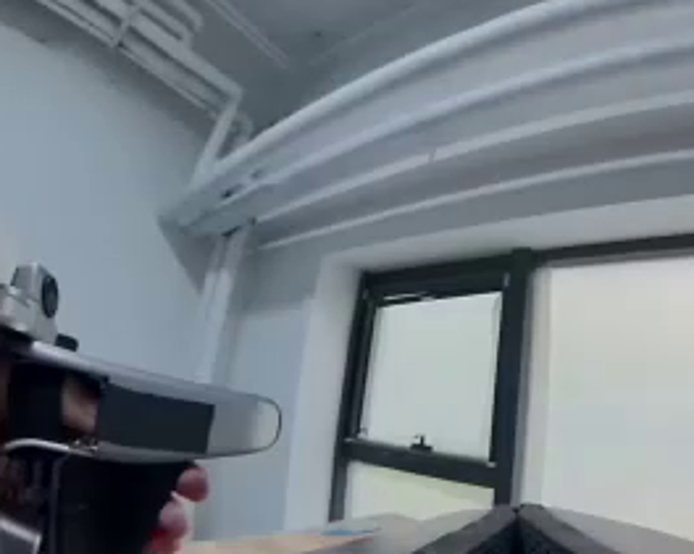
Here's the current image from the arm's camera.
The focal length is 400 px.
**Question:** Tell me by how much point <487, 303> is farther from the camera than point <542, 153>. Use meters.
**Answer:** About 0.33 meters.

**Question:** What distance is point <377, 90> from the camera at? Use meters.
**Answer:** About 1.17 meters.

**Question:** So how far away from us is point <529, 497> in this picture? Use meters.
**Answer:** About 1.20 meters.

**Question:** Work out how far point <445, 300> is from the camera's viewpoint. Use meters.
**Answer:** About 1.75 meters.

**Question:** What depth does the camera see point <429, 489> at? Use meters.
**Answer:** About 1.50 meters.

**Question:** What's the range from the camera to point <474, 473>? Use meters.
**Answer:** About 1.34 meters.

